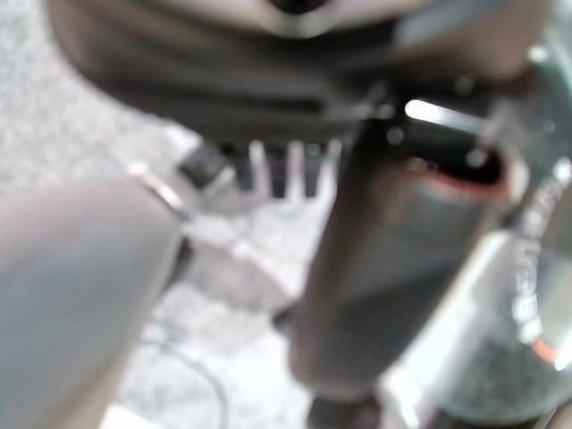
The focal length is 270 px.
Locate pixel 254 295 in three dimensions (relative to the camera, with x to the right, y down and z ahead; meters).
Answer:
(-0.088, 0.140, 0.533)

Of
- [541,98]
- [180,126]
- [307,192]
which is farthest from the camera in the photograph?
[541,98]

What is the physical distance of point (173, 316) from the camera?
1.651 feet

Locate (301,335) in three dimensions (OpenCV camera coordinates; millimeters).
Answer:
(1, 37, 90)

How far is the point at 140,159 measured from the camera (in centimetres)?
45.0

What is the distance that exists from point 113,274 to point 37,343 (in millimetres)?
49

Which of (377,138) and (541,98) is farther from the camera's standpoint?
(541,98)

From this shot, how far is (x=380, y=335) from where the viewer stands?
0.075 m

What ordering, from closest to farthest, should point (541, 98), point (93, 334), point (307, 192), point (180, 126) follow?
1. point (180, 126)
2. point (93, 334)
3. point (307, 192)
4. point (541, 98)

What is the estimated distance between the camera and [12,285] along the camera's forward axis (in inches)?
3.85

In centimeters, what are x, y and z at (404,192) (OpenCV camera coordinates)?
(2.2, -0.7, 5.5)

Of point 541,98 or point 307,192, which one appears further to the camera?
point 541,98

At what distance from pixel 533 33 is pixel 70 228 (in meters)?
0.186

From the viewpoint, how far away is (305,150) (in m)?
0.111

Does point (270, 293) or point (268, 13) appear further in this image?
point (270, 293)

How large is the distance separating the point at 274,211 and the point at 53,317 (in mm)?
422

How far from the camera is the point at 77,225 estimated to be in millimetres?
144

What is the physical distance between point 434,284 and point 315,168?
3.04 inches

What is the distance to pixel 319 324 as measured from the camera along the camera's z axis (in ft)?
0.266

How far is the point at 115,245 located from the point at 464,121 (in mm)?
172

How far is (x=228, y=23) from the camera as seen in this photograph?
4.1 centimetres

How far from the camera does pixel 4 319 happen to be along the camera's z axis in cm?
9.0
